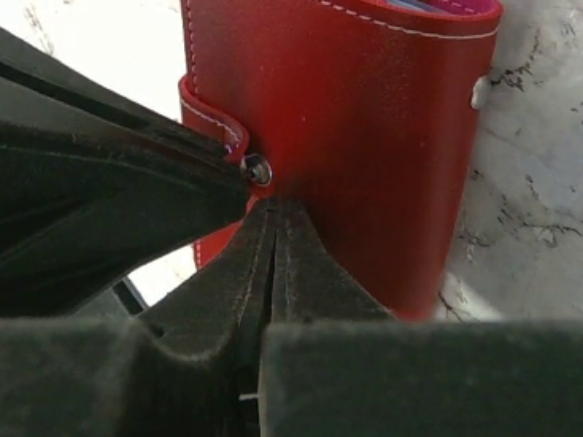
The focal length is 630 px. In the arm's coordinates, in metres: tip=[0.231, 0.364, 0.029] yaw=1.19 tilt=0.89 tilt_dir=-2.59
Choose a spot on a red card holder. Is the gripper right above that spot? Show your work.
Red card holder: at (353, 88)
Where the gripper would land: (342, 185)
Offset right in the picture ≈ 0.022 m
Offset up in the picture ≈ 0.037 m
Picture right, in the arm's axes = (cos(yaw), sin(yaw)) = (cos(1.19), sin(1.19)) = (0.372, 0.928)
Picture up, in the arm's axes = (-sin(yaw), cos(yaw)) = (-0.928, 0.372)
Move = offset right × picture right + offset up × picture up = 0.022 × (0.372, 0.928) + 0.037 × (-0.928, 0.372) = (-0.026, 0.034) m
New position = tip + move = (0.231, 0.364) + (-0.026, 0.034) = (0.205, 0.398) m
Length of the move = √((-0.026)² + 0.034²) = 0.043 m
Lined up (within 0.02 m)? 0.043 ≥ 0.02, so no
